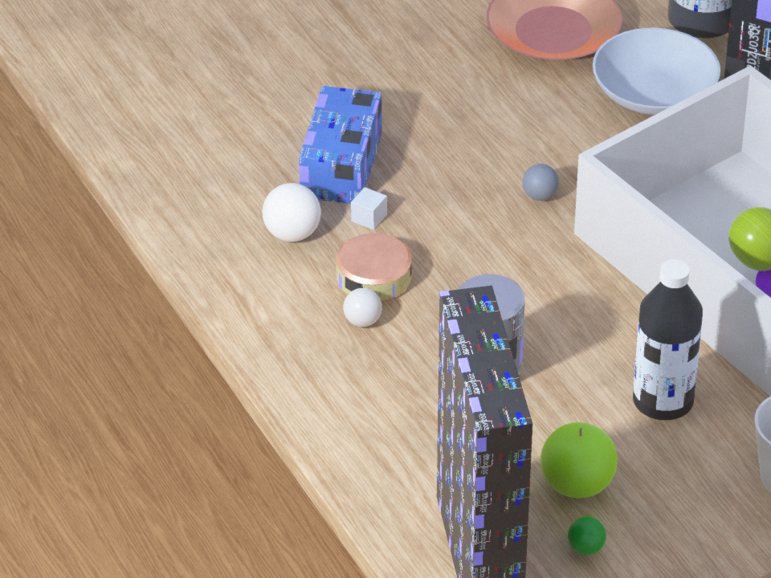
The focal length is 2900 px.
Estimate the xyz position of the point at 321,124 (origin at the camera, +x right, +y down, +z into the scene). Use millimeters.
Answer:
(-74, -192, 3380)

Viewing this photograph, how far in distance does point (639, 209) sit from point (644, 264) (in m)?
0.073

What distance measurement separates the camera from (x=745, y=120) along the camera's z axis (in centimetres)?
340.2

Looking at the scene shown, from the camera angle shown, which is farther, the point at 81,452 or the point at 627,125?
the point at 81,452

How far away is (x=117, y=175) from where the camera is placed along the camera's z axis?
3411 mm

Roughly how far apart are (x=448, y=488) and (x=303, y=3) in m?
0.920

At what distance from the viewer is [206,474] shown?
3.924 meters

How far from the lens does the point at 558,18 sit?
11.876 feet

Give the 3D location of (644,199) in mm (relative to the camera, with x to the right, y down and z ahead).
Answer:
(285, -99, 3197)

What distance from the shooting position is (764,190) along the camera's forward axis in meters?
3.384

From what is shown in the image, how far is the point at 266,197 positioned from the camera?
3.312 metres

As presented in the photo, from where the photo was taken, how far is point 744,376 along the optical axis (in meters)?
3.165

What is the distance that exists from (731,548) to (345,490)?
406 millimetres

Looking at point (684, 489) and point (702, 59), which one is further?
point (702, 59)

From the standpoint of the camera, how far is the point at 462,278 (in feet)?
10.761

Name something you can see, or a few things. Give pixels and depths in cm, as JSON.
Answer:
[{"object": "block", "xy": [369, 208], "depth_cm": 332.2}, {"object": "box", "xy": [341, 143], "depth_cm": 335.4}]

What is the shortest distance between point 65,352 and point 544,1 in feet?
2.997

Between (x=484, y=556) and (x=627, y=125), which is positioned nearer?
(x=484, y=556)
